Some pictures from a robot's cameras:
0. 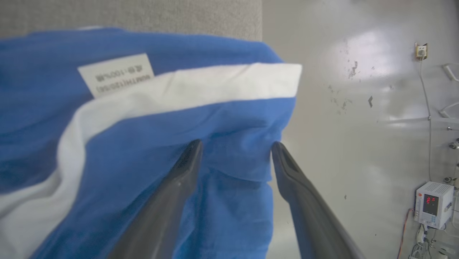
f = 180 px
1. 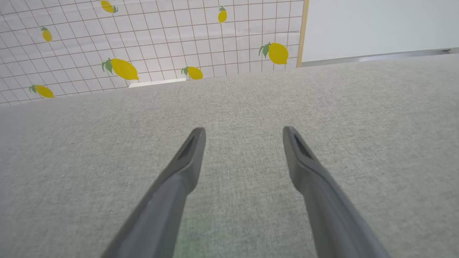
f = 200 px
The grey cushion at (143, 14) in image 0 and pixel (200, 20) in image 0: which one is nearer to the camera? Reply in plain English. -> Weighing the grey cushion at (143, 14) in image 0 against pixel (200, 20) in image 0 for camera distance, the nearer is the grey cushion at (143, 14) in image 0.
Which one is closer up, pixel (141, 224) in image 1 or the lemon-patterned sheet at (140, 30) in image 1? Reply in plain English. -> The nearer to the camera, of pixel (141, 224) in image 1 and the lemon-patterned sheet at (140, 30) in image 1, is pixel (141, 224) in image 1.
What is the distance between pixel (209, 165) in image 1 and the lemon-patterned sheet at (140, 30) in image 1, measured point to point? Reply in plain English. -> distance from pixel (209, 165) in image 1 to the lemon-patterned sheet at (140, 30) in image 1 is roughly 69.9 cm
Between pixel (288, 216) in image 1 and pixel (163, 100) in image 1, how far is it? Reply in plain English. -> The estimated distance from pixel (288, 216) in image 1 to pixel (163, 100) in image 1 is 18.2 cm.
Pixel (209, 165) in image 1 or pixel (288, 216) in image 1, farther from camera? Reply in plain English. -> In terms of distance to the camera, between pixel (209, 165) in image 1 and pixel (288, 216) in image 1 the larger belongs to pixel (209, 165) in image 1.
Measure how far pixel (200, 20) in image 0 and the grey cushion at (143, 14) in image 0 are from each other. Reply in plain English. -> The direct distance between pixel (200, 20) in image 0 and the grey cushion at (143, 14) in image 0 works out to 4.6 cm.
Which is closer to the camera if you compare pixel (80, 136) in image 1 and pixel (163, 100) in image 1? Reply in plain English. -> Of pixel (163, 100) in image 1 and pixel (80, 136) in image 1, the one nearer the lens is pixel (80, 136) in image 1.
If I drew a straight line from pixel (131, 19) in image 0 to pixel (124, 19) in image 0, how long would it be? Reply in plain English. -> The 3D distance between pixel (131, 19) in image 0 and pixel (124, 19) in image 0 comes to 0.5 cm.
